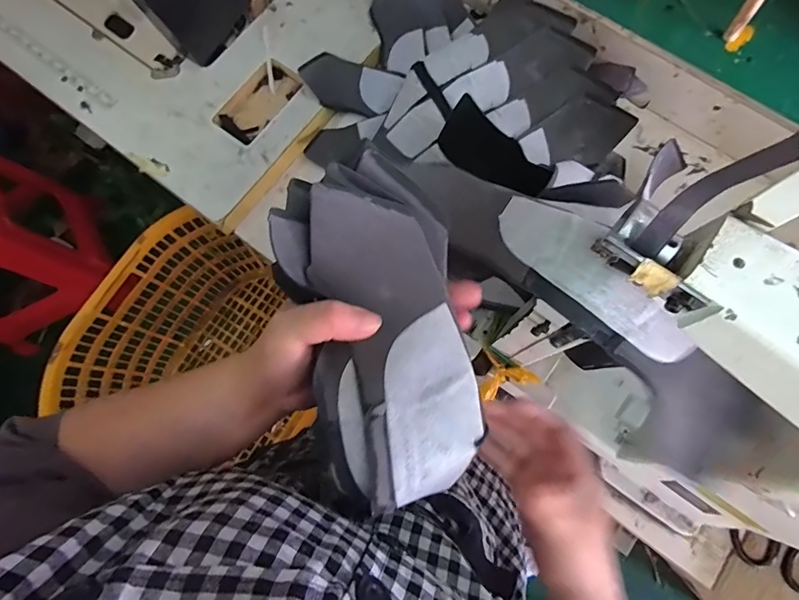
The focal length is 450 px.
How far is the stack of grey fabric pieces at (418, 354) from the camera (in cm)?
26.9
